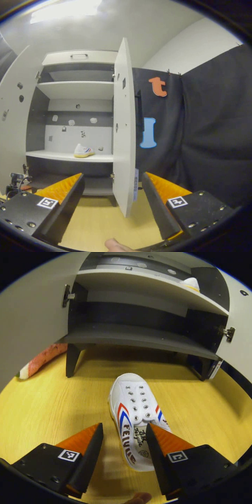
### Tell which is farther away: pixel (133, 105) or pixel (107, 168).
pixel (107, 168)

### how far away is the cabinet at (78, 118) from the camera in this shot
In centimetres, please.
75.9

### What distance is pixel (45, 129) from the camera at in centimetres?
66.7

